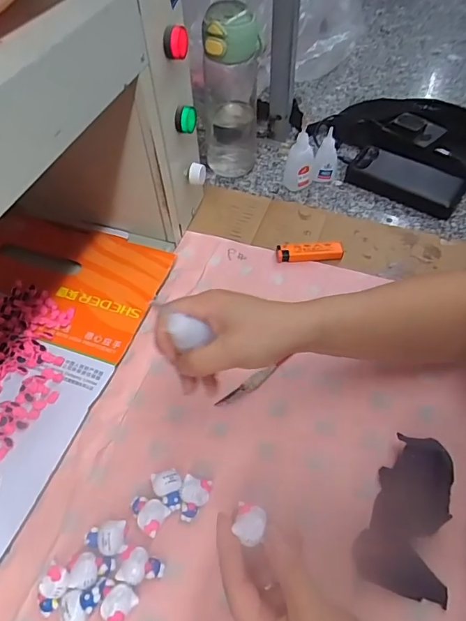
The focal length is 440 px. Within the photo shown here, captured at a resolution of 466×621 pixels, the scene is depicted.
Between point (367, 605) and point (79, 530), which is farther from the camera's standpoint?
point (79, 530)

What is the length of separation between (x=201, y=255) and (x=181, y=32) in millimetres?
238

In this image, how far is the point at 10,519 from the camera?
36.8cm

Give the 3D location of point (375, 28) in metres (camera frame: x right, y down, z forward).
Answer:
(0.304, -0.602, 0.933)

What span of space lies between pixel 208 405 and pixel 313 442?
0.347 ft

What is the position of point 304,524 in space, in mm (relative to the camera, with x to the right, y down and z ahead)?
(61, 183, 374)

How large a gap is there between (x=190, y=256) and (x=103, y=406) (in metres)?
0.215

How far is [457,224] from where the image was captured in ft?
1.878

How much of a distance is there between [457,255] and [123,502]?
18.30 inches

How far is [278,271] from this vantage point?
0.538m

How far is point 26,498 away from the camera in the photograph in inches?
14.90

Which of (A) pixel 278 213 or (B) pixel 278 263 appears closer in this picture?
(B) pixel 278 263

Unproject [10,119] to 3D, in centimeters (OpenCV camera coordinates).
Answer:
(-13.5, -11.6, 26.5)

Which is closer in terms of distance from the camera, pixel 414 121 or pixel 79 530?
pixel 79 530

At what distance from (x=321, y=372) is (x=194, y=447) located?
0.470 ft

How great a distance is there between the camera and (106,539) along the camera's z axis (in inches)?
13.69

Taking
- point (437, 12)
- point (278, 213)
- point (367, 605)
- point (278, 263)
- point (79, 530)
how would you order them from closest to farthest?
point (367, 605), point (79, 530), point (278, 263), point (278, 213), point (437, 12)

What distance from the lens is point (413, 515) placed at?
0.355 m

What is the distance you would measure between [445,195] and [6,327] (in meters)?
0.559

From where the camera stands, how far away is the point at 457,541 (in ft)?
1.168

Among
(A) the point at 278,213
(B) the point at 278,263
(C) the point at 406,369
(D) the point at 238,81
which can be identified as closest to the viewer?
(C) the point at 406,369

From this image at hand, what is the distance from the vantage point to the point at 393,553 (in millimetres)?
347

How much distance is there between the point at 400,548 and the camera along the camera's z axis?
13.70 inches
